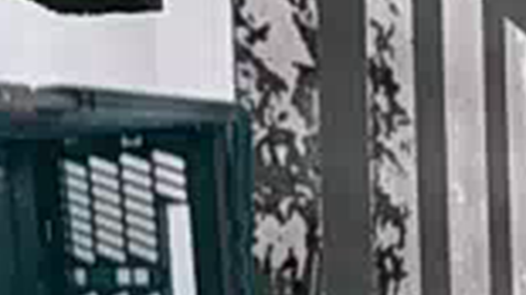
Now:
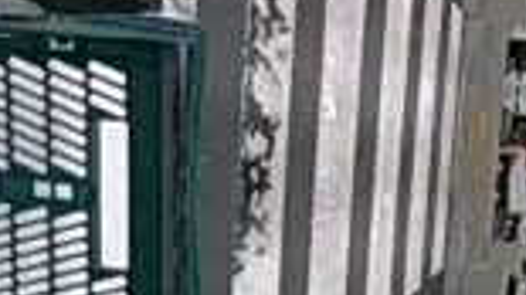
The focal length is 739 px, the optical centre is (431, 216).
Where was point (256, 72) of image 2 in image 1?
[381, 166]
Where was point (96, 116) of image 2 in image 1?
[162, 203]
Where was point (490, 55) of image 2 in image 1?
out of view
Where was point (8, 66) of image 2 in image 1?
[88, 166]
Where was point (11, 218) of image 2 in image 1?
out of view
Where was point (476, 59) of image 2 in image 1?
out of view
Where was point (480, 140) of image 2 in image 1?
out of view
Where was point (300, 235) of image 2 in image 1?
out of view
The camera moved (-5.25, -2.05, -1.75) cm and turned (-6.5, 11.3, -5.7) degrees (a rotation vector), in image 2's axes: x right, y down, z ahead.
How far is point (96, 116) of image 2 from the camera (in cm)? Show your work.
Same point in image 1: (162, 203)
Lens distortion: small
Without the rotation = (162, 203) rotated by (6.5, -11.3, 5.7) degrees = (-15, 75)
Shift in x = -15 - 96 = -111 px
Pixels from centre = -15 - 431 = -446 px
Depth = (focal length * move right - pixels from centre * move ahead) / shift = (739 * (-5.25) - (-446) * (-1.75)) / (-111) = (-3879.75 - 780.5) / (-111) = -4660.25 / (-111) = 42.0 cm
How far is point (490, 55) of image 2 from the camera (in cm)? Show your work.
Same point in image 1: out of view, so can't triangulate
Depth by eye: about 734.7 cm
